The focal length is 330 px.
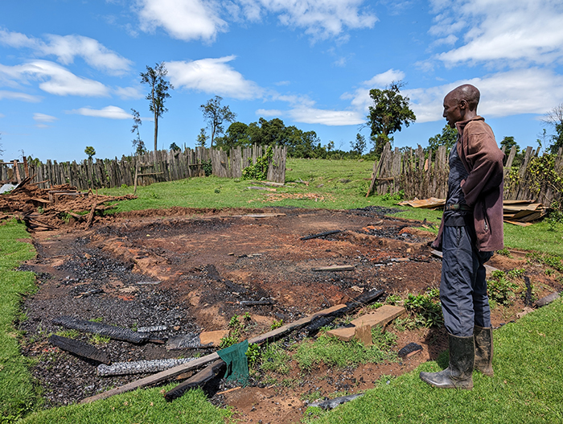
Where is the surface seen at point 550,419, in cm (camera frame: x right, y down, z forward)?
(178, 138, 219)

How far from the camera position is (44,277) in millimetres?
5512

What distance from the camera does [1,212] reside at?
31.9 ft

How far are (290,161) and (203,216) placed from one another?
745 inches

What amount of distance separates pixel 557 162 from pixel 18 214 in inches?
608

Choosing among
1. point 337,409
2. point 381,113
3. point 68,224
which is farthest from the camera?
point 381,113

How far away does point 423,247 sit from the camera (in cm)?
676

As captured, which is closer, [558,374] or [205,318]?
[558,374]

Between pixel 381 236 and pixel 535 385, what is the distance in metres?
5.44

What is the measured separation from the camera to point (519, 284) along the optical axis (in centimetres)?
478

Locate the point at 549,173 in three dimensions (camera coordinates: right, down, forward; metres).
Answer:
(7.52, -1.08, 9.24)

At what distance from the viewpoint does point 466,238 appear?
2.61 metres

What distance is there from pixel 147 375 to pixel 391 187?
12787 mm

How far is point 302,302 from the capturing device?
4395mm

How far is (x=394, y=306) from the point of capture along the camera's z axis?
13.4 ft

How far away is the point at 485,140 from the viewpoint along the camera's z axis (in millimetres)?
2393

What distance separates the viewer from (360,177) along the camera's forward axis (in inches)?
706

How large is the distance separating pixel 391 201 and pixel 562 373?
441 inches

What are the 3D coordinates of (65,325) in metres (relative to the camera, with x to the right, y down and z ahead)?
(-2.54, 1.33, 3.87)

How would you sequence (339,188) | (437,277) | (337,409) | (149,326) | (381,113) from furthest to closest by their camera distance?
1. (381,113)
2. (339,188)
3. (437,277)
4. (149,326)
5. (337,409)

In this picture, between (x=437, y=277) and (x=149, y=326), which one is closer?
(x=149, y=326)

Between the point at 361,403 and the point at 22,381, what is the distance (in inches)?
112
